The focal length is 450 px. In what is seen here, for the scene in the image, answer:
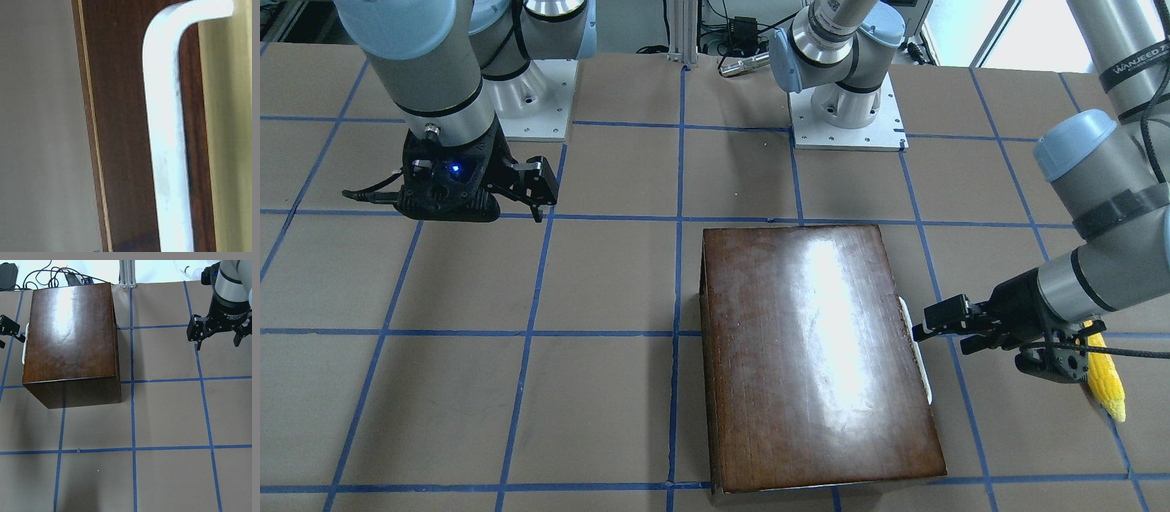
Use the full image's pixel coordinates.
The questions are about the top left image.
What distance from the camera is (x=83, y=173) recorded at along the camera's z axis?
32.1 centimetres

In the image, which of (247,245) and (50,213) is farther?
(50,213)

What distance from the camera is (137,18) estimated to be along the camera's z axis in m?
0.233

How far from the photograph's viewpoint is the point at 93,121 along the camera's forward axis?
11.95 inches

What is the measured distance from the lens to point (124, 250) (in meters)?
0.304

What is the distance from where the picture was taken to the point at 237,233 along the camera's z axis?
0.183 metres

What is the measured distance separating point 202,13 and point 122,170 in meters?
0.144

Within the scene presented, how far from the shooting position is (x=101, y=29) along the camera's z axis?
0.272m

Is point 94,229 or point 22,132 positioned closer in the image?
point 22,132

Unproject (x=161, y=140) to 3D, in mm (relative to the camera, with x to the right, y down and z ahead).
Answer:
(12, 5, 163)

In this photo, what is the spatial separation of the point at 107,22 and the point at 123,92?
0.137ft

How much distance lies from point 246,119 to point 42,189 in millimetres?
178

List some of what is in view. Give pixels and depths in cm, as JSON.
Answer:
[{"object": "whitish handle", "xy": [170, 177], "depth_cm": 16.3}]

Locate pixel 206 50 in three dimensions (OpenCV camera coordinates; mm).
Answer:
(30, -29, 178)

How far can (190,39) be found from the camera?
18.6 cm

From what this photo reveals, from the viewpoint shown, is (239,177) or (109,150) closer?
(239,177)

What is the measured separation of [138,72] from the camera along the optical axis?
24.3 cm

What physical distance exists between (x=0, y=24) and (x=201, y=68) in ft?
0.502
